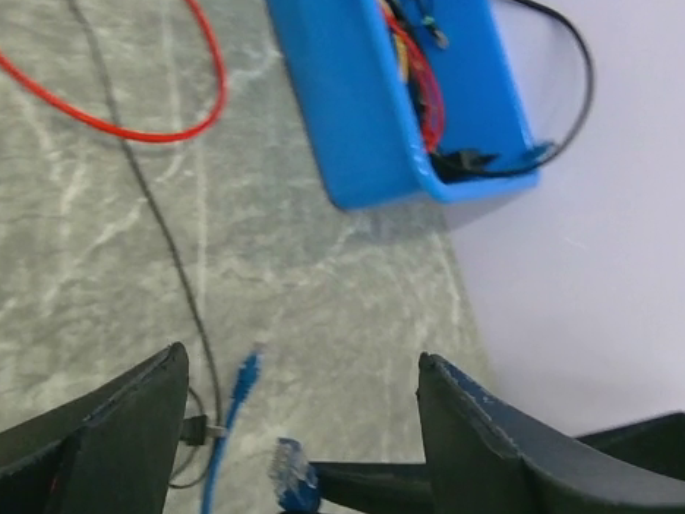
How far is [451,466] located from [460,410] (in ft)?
0.051

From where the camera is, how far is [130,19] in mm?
449

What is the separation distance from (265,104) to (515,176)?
292 millimetres

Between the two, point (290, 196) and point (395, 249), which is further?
point (395, 249)

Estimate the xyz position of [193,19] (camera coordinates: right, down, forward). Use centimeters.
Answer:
(-12.9, -20.4, 50.2)

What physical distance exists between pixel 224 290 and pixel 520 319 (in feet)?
1.515

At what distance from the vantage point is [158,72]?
1.492ft

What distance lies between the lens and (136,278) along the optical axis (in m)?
0.389

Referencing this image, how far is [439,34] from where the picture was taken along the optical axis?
2.412 ft

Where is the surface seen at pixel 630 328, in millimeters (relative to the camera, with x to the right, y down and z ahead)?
(345, 87, 690)

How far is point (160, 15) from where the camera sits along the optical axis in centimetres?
47.3

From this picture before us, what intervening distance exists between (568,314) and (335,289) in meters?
0.344

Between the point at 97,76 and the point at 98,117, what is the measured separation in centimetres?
3.3

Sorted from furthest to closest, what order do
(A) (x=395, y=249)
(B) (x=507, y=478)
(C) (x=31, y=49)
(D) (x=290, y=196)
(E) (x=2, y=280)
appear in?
(A) (x=395, y=249)
(D) (x=290, y=196)
(C) (x=31, y=49)
(E) (x=2, y=280)
(B) (x=507, y=478)

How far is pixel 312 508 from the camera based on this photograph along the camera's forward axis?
0.564 feet

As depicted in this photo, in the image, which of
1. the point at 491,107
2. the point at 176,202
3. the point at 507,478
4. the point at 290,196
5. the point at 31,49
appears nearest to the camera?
the point at 507,478

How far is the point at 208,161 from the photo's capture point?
1.542ft

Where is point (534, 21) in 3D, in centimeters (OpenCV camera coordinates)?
(22.9, -28.0, 70.7)

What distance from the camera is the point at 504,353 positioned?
785mm

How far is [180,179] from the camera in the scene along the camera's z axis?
0.443m

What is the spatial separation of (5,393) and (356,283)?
343 millimetres

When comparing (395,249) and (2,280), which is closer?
(2,280)

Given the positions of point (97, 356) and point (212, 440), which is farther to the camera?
point (212, 440)
